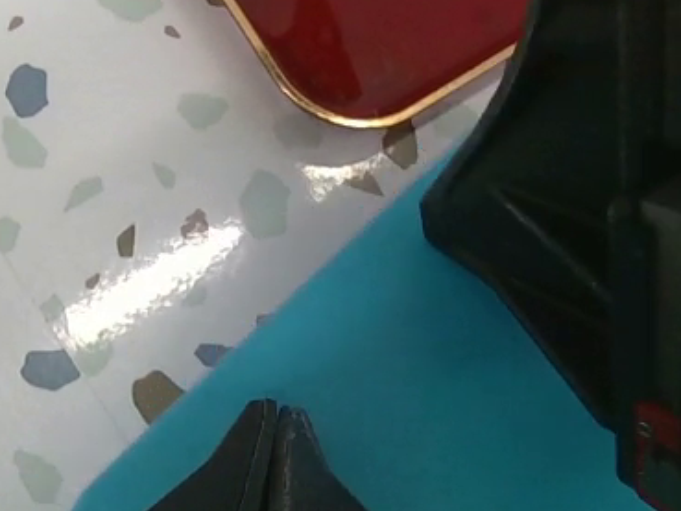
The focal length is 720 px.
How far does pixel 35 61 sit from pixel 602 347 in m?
0.175

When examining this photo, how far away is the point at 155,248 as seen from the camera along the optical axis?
8.33 inches

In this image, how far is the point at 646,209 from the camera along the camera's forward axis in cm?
7.9

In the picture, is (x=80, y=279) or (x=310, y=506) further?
(x=80, y=279)

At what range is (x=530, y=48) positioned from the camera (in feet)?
0.337

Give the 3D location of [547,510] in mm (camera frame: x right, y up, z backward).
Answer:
(48, -59, -163)

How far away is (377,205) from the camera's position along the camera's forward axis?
0.230m

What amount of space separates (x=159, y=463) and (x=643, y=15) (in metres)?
0.118

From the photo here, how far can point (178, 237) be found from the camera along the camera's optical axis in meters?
0.214

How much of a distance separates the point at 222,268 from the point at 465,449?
0.305ft

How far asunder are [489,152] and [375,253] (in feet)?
0.150

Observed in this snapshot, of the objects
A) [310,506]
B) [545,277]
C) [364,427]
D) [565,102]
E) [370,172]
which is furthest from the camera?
[370,172]

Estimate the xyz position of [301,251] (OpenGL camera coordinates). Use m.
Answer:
(-0.012, 0.001, -0.222)

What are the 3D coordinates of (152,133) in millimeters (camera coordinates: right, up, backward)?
(-56, 36, -216)

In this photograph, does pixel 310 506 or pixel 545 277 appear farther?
pixel 545 277

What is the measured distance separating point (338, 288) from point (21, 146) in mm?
108

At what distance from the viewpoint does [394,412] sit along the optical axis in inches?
6.22

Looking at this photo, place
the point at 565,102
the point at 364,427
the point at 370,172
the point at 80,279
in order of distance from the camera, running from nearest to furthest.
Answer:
1. the point at 565,102
2. the point at 364,427
3. the point at 80,279
4. the point at 370,172

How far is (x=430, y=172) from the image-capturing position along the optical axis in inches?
7.42

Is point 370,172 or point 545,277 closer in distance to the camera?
point 545,277

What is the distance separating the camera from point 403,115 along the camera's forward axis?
21.5 cm

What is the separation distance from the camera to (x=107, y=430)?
0.659 ft

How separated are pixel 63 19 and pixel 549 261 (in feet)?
0.534
